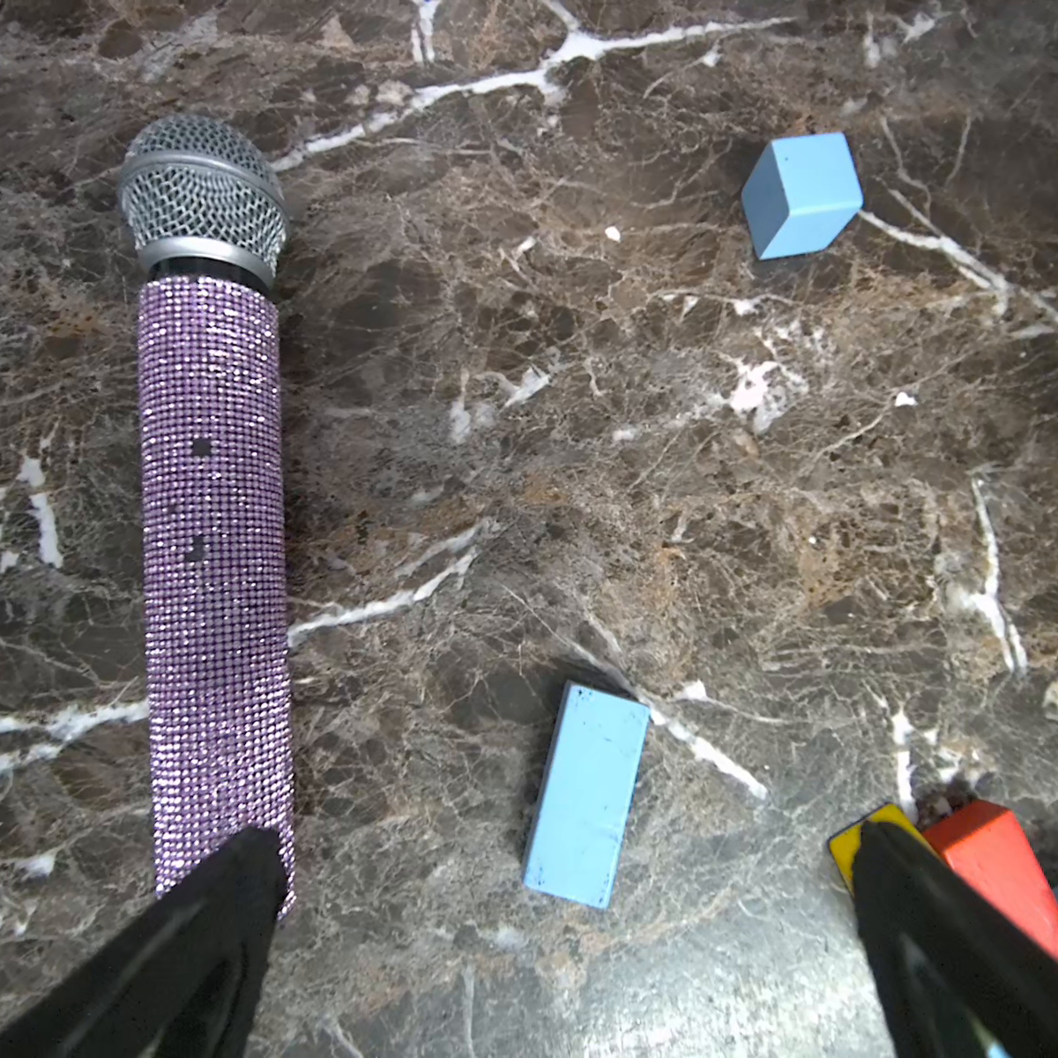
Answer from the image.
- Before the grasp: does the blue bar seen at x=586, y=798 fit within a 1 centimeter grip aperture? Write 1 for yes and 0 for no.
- 0
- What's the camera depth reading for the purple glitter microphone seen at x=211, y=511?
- 17.3 centimeters
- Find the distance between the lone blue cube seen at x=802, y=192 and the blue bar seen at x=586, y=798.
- 21.7 centimeters
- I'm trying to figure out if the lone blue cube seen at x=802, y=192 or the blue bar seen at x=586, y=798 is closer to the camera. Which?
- The blue bar
